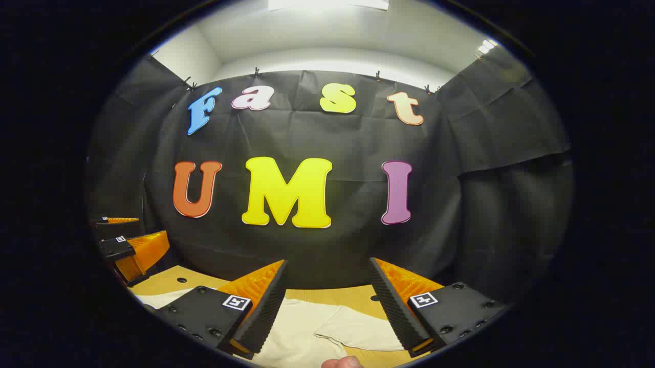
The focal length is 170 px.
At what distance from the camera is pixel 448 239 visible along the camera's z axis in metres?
0.670

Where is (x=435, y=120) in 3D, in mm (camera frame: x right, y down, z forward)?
(713, -512, 833)

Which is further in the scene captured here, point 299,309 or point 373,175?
point 373,175

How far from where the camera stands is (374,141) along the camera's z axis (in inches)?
30.09

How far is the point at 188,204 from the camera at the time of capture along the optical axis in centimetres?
56.3

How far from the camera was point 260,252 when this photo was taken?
60.6cm

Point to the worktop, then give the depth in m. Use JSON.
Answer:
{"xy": [353, 295], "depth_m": 0.567}

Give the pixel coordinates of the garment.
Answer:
[307,332]

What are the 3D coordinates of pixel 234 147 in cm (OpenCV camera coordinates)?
(-43.5, -21.4, 64.9)

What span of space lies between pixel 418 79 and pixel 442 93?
27.3 cm

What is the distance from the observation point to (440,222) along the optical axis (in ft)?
2.291

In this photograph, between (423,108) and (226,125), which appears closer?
(226,125)

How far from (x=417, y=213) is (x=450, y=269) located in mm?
460

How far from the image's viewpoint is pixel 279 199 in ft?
2.103

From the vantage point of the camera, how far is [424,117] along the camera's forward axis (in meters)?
0.839

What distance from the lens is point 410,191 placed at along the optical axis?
718 mm

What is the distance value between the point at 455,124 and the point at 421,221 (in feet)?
2.557

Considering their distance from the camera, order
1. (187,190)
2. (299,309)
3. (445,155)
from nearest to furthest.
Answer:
(299,309)
(187,190)
(445,155)

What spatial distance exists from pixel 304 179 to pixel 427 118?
89.6 cm
